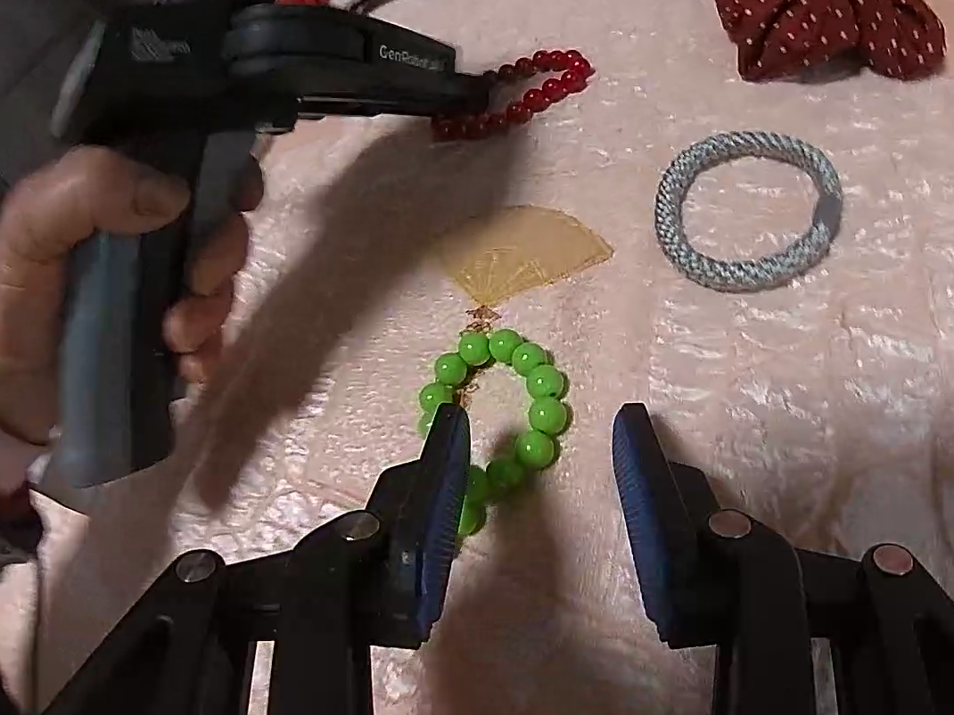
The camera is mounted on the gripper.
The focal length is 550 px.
Suppose someone mistakenly exchanged the positions of the translucent fan pendant and the dark red dotted scrunchie. Would the translucent fan pendant end up on the left or right of the dark red dotted scrunchie from this camera's view?
Answer:
Right.
Which direction, right or left in the image, do you nudge the translucent fan pendant to move it farther from the dark red dotted scrunchie?
Answer:
Left.
If a scanner read this picture from top to bottom, which of the translucent fan pendant or the dark red dotted scrunchie would get scanned first?
Answer:
The dark red dotted scrunchie.
If you rotated this photo by 180 degrees, would the dark red dotted scrunchie be the higher of the two, compared with the translucent fan pendant?
Answer:
No.
